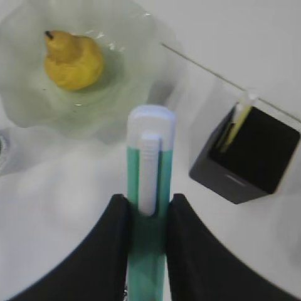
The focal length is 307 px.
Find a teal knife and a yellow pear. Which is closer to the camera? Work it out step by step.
Teal knife: pixel (149, 163), depth ≈ 10.3 cm
Yellow pear: pixel (73, 59), depth ≈ 37.1 cm
Compare the depths: 10.3 < 37.1
Answer: teal knife
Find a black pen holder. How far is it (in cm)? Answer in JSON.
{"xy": [248, 157], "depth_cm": 32.3}
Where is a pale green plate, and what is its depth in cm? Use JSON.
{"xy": [9, 94], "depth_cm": 38.1}
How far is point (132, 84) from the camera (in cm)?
41.9
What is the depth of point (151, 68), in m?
0.407
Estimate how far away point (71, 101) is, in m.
0.422
